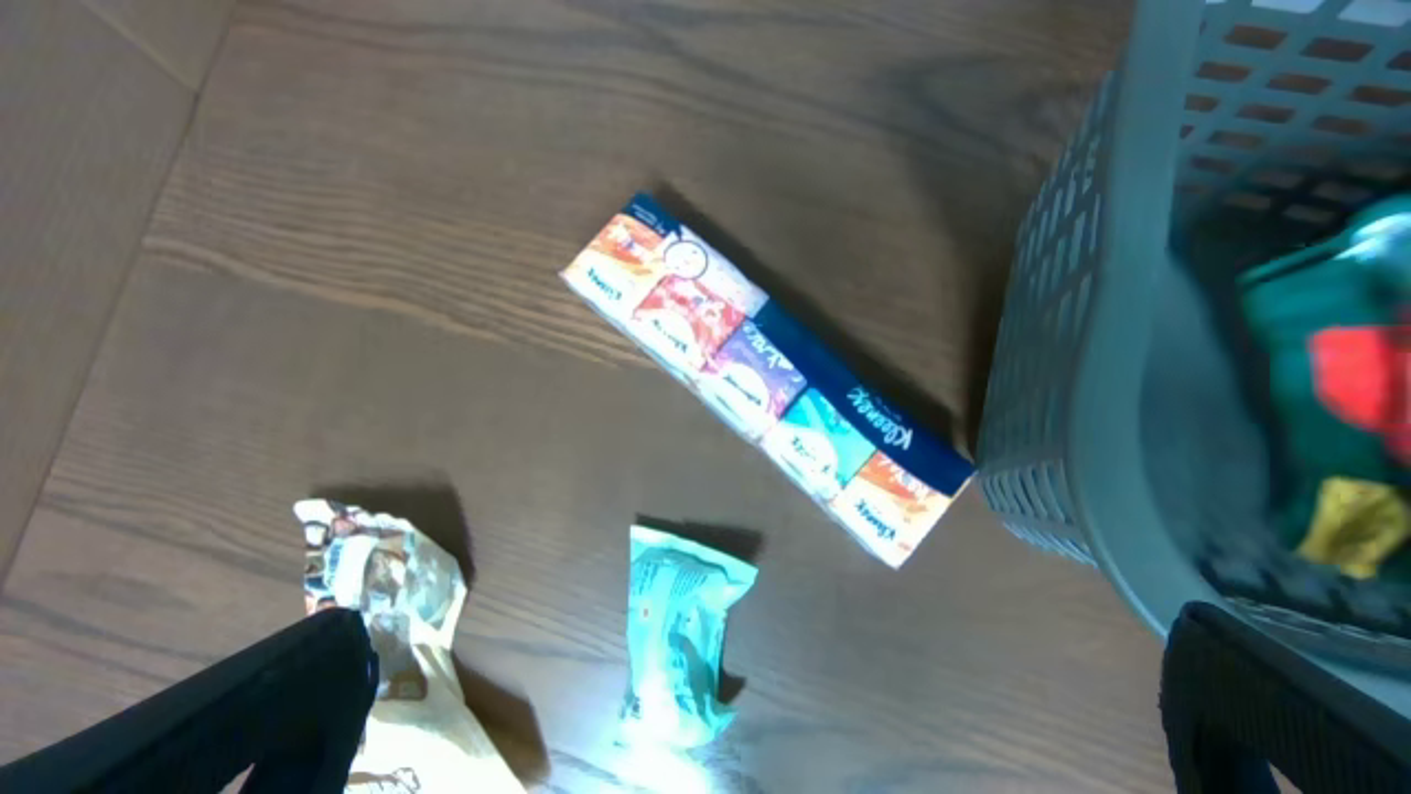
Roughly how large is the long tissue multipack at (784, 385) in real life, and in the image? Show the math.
Physical span ≈ 26.6 cm
Edges: (604, 226), (938, 521)
Span in the image = √((938 - 604)² + (521 - 226)²) = 446 px
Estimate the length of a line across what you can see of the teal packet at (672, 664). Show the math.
Physical span ≈ 11.4 cm
Edges: (659, 741), (695, 544)
Span in the image = √((695 - 659)² + (741 - 544)²) = 200 px
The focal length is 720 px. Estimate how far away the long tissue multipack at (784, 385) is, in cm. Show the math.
Distance = focal length · physical span / span in the image = 720 · 26.6 / 446 = 42.9 cm
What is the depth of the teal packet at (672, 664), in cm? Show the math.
Distance = focal length · physical span / span in the image = 720 · 11.4 / 200 = 41.0 cm
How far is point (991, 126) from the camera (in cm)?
50.6
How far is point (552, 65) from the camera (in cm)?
53.7
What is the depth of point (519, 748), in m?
0.45
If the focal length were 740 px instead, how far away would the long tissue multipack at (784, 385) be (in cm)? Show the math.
Distance = focal length · physical span / span in the image = 740 · 26.6 / 446 = 44.1 cm
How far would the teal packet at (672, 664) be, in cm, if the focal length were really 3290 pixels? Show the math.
Distance = focal length · physical span / span in the image = 3290 · 11.4 / 200 = 187.5 cm
